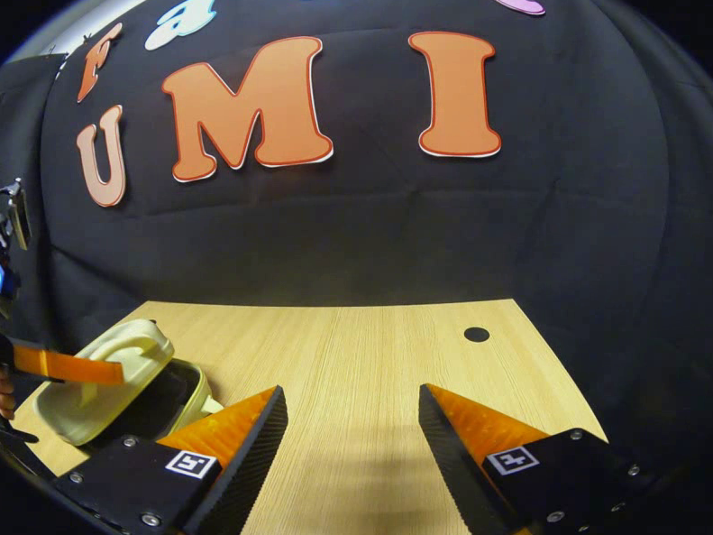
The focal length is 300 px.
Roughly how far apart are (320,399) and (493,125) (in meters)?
0.63

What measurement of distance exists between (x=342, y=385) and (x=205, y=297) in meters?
0.49

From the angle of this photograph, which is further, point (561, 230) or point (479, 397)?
point (561, 230)

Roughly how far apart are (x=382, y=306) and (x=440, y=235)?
9.56 inches

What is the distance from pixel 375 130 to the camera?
464mm

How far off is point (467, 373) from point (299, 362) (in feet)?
1.04

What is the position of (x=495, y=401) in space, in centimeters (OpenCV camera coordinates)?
(23.0, 25.0, 39.1)

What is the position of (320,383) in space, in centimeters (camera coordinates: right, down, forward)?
(-6.3, 23.4, 47.5)

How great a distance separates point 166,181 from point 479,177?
26.63 inches

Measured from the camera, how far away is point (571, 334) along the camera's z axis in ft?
2.15

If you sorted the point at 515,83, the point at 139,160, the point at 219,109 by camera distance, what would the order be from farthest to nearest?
1. the point at 139,160
2. the point at 219,109
3. the point at 515,83

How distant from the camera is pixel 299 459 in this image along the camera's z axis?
1.053 ft

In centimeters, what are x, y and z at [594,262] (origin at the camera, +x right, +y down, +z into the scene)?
(58.7, -1.5, 53.5)

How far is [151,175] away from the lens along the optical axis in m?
0.53

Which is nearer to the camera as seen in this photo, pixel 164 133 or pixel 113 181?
pixel 164 133

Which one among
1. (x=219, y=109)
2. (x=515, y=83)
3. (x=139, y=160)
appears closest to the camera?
(x=515, y=83)

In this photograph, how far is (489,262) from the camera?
0.59 m

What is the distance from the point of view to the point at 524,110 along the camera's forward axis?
1.313 ft

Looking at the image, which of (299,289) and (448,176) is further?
(299,289)

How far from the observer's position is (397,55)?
1.241 feet

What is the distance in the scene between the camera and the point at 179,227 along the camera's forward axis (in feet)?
1.99

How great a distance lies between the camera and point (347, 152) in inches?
19.34

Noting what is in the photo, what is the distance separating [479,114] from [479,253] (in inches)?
12.67
